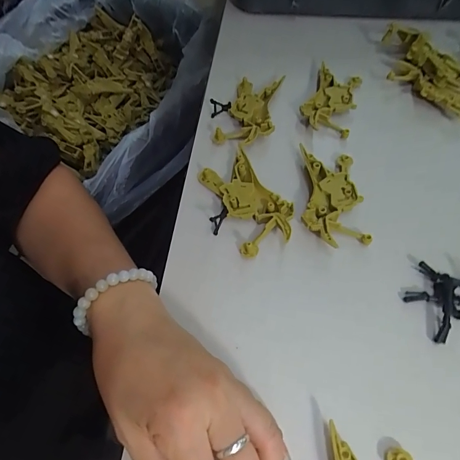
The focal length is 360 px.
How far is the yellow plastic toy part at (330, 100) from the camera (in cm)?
36.0
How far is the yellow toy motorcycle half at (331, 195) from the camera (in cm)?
29.9
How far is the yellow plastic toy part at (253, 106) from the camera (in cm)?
35.6
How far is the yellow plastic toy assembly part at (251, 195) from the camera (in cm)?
29.9
